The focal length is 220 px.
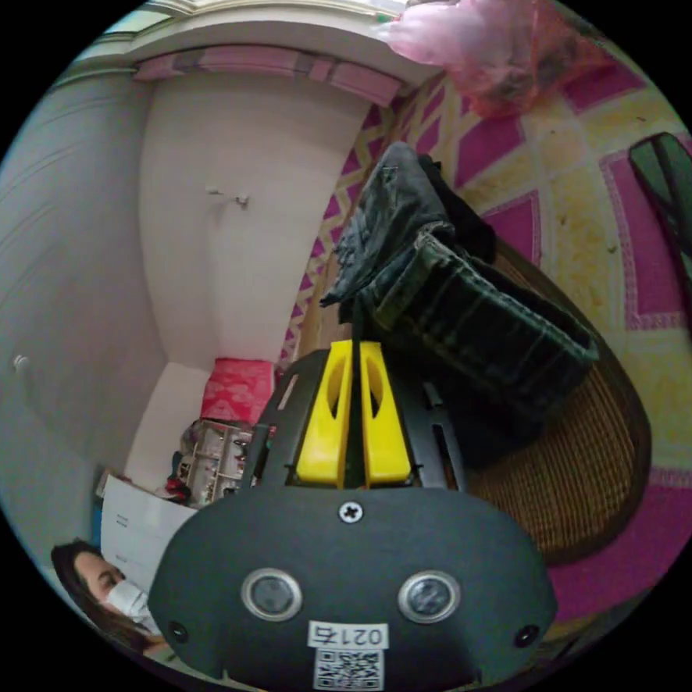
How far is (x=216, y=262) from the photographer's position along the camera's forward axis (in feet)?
6.035

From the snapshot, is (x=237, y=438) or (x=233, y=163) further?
(x=237, y=438)

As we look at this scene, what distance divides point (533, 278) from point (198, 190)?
215.4 centimetres

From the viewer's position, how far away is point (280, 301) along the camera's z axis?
2183mm

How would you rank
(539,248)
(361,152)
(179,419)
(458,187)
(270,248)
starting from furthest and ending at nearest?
(179,419), (270,248), (361,152), (458,187), (539,248)

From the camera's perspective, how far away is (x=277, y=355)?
2.771 meters

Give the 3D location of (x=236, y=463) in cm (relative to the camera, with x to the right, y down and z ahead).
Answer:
(-139.3, 146.2, 241.6)

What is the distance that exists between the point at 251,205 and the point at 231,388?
6.997 feet

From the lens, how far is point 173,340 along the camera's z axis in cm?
257.8

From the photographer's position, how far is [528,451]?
0.455ft

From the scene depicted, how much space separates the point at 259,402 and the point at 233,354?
0.762m

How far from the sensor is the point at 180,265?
181.1 cm

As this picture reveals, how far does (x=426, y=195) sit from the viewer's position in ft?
0.780

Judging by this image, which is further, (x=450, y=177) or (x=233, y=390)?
(x=233, y=390)

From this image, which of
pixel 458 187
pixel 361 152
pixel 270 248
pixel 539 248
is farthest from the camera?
pixel 270 248

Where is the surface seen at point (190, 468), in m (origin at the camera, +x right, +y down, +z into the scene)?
(-1.933, 1.484, 2.139)

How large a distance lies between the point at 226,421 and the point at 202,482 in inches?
34.51

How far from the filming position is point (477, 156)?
0.276m

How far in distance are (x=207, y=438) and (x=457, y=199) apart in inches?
129.47

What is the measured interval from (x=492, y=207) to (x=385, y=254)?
7.11 inches

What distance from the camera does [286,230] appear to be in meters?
1.647

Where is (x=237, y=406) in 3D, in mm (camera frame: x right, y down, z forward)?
(-1345, 738, 2534)
